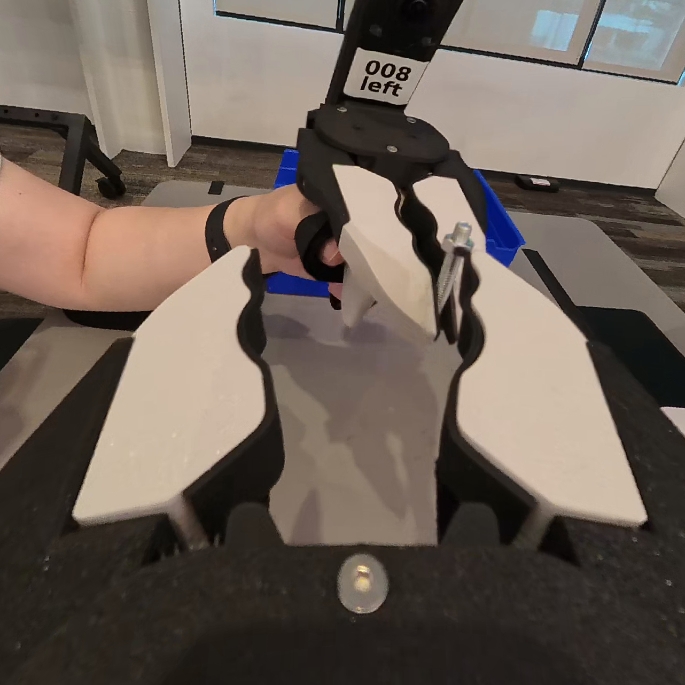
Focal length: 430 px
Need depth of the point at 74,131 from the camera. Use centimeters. 152.1cm.
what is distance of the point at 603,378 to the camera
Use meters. 0.080m.
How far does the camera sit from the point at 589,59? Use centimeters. 241.7cm.
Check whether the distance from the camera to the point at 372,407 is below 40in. Yes.
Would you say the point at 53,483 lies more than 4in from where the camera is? No.
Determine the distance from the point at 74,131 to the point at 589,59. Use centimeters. 288.0cm.
